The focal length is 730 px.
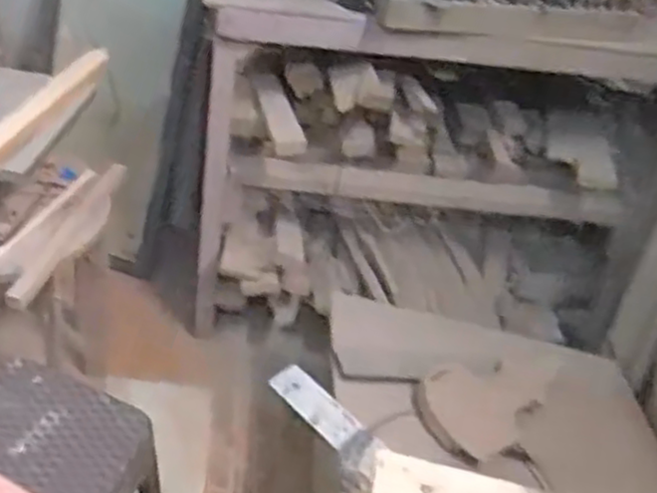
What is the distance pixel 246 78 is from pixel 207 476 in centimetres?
84.5

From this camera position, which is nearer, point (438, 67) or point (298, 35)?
point (298, 35)

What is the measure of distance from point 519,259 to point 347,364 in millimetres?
729

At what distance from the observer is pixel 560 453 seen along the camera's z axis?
52.11 inches

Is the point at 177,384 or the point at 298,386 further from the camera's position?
the point at 177,384

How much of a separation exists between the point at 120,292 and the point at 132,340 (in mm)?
122

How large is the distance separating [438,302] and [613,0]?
0.778 meters

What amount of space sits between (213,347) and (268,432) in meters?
0.235

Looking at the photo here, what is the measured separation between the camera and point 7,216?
1.243 meters

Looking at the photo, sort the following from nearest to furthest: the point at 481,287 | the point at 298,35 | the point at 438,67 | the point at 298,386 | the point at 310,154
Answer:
the point at 298,386, the point at 298,35, the point at 438,67, the point at 310,154, the point at 481,287

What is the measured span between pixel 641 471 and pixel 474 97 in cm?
72.3

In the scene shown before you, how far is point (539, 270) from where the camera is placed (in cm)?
188.4

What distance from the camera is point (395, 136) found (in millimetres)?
1529

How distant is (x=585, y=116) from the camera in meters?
1.505

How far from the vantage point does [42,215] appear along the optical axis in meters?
1.321

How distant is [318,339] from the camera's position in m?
1.729

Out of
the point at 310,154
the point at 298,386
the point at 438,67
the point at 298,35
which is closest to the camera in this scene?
the point at 298,386

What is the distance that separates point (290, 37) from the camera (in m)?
1.296

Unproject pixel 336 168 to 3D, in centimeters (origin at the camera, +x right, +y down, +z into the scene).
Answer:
(1.0, -17.1, 158.2)

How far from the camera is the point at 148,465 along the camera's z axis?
1.099 metres

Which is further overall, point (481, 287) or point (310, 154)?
point (481, 287)

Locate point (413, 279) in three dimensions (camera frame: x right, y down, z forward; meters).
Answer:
(0.197, 0.074, 1.863)

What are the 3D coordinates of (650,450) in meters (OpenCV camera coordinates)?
(0.513, 0.326, 1.326)
